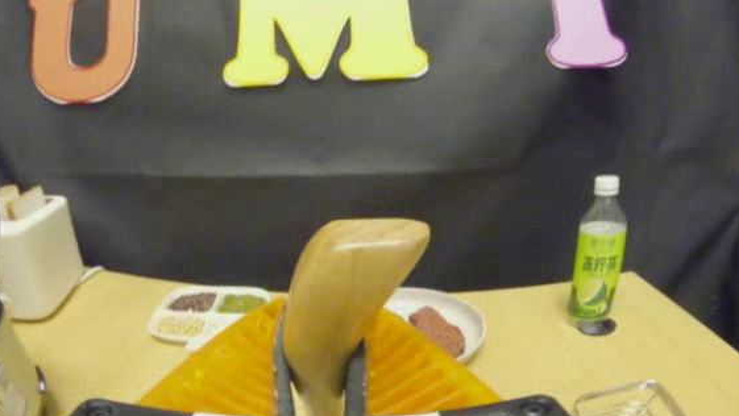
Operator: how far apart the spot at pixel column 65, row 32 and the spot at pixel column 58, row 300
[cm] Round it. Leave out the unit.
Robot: 60
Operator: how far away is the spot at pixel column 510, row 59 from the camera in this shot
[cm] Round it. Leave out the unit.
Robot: 65
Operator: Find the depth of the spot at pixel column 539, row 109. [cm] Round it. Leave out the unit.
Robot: 67
